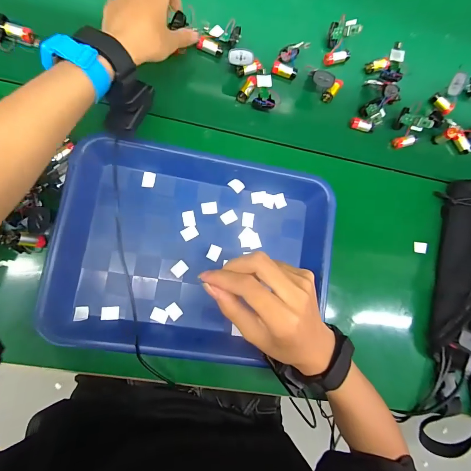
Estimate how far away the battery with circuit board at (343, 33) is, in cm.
44.5
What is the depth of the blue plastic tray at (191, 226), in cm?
39.0
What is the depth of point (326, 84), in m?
0.422
